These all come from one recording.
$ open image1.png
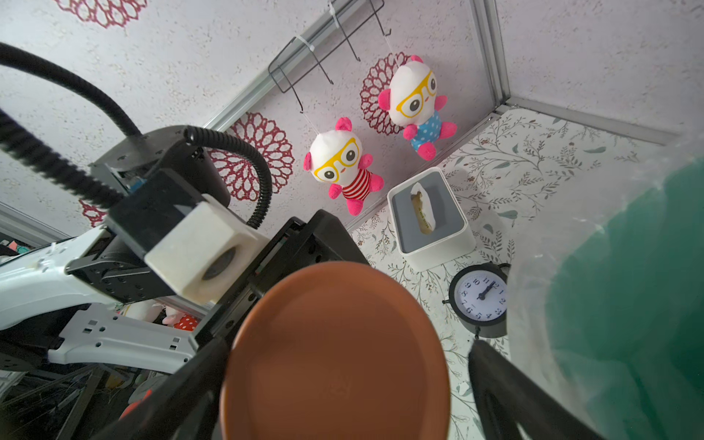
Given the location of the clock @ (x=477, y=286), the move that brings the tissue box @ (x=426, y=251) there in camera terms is 6 centimeters right, 4 centimeters down and 6 centimeters back.
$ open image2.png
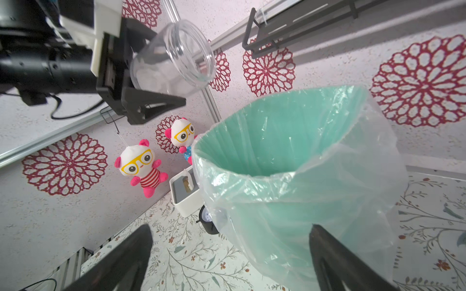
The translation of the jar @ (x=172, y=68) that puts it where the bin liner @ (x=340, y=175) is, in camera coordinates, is 16 centimeters right, 11 centimeters down and 8 centimeters back.
